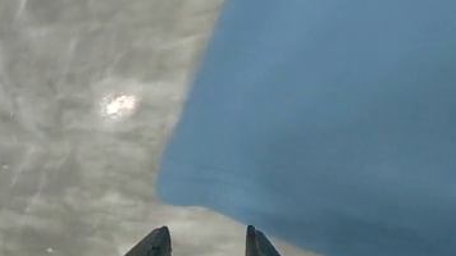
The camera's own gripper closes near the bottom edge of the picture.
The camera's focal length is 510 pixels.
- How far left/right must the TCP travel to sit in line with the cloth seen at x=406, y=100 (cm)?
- The left/right gap between the gripper fingers and the cloth seen at x=406, y=100 measures 6.7 centimeters to the right.
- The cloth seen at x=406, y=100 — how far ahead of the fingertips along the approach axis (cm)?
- Depth-wise, along the approach, the cloth seen at x=406, y=100 lies in front of the fingers by 4.9 centimeters.
